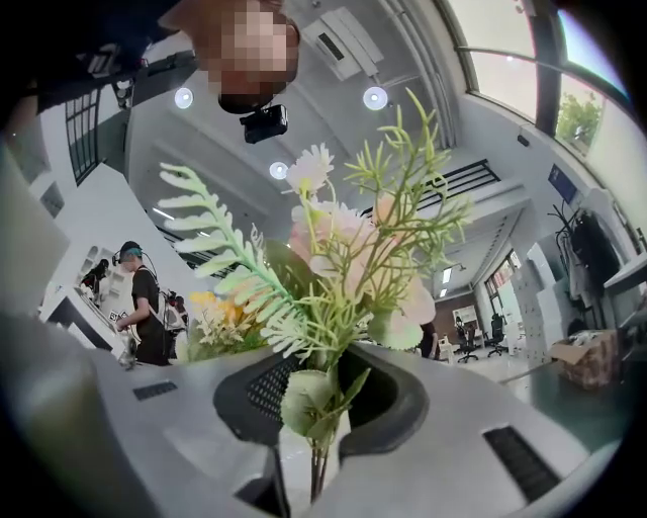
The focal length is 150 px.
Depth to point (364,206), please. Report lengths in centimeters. Maybe 375.2 cm.
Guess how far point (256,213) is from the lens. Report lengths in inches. Estimated at 233.6 in.
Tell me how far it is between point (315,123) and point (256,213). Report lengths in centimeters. Just about 405.6 cm.
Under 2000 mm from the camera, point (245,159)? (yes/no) no
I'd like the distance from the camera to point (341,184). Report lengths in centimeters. I'd estimate 440.5 cm.
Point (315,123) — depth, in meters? 3.439 m.
